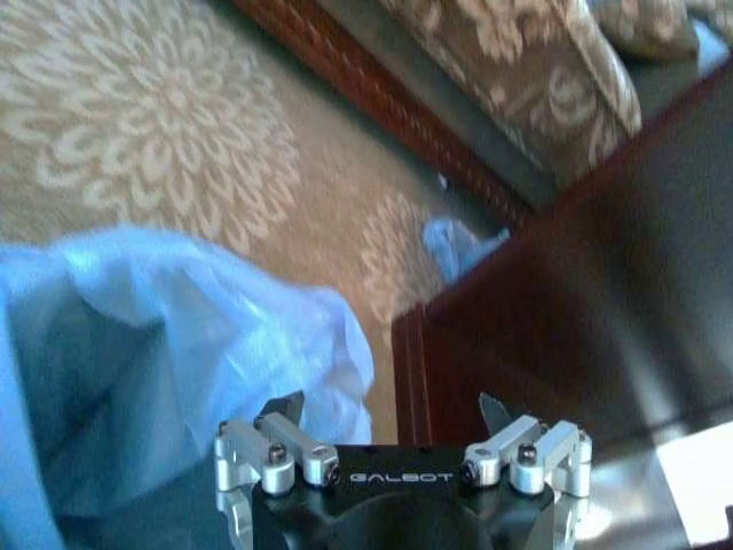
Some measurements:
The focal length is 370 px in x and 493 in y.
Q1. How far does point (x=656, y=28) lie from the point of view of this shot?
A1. 862 millimetres

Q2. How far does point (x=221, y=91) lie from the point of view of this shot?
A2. 671 millimetres

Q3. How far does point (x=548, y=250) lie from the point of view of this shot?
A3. 575 millimetres

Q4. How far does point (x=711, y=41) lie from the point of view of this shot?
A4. 884 millimetres

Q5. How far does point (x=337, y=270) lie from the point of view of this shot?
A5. 700 millimetres

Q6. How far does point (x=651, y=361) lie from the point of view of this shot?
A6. 842 millimetres

